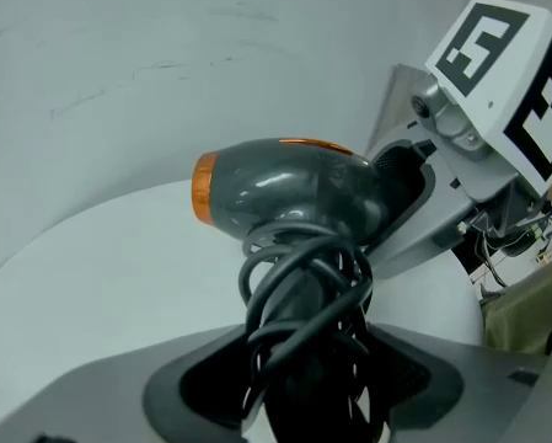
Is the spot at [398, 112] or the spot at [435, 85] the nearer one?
the spot at [435, 85]
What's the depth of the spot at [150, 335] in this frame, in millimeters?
144 millimeters
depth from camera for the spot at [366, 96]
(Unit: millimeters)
575 millimeters
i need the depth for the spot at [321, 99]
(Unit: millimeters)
476 millimeters
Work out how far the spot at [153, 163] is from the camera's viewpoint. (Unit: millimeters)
321 millimeters
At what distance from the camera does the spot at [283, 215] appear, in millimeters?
118 millimeters
